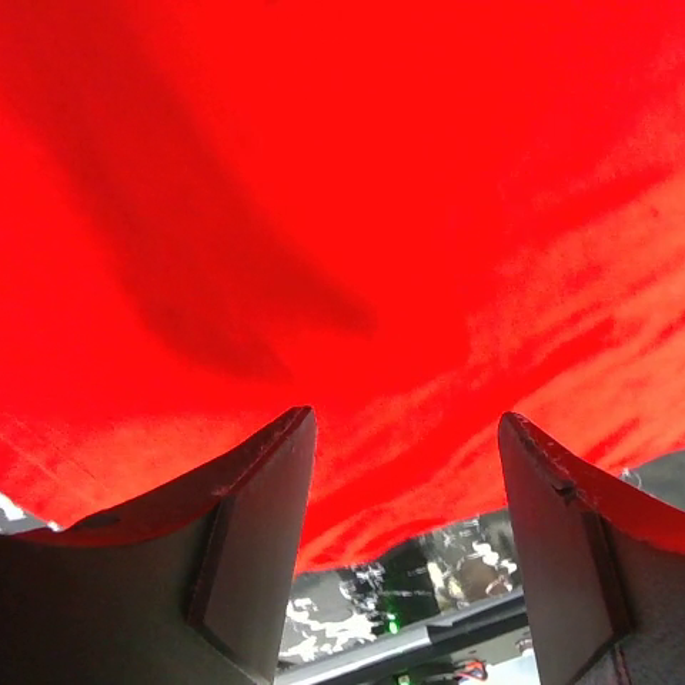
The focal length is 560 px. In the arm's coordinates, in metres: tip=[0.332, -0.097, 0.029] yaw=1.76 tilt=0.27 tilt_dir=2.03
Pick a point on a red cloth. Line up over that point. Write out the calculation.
Red cloth: at (415, 220)
Spot straight below the gripper: (390, 370)
Error right in the image ~ 0.006 m
Error up in the image ~ 0.050 m
Image right, in the arm's axes = (cos(yaw), sin(yaw)) = (cos(1.76), sin(1.76)) = (-0.188, 0.982)
Image up, in the arm's axes = (-sin(yaw), cos(yaw)) = (-0.982, -0.188)
Move = error right * image right + error up * image up = 0.006 * (-0.188, 0.982) + 0.050 * (-0.982, -0.188) = (-0.050, -0.004) m
New position = tip + move = (0.332, -0.097) + (-0.050, -0.004) = (0.282, -0.101) m
Length of the move = sqrt((-0.050)**2 + (-0.004)**2) = 0.050 m
Lined up before the move (within 0.02 m)? 0.050 >= 0.02, so no
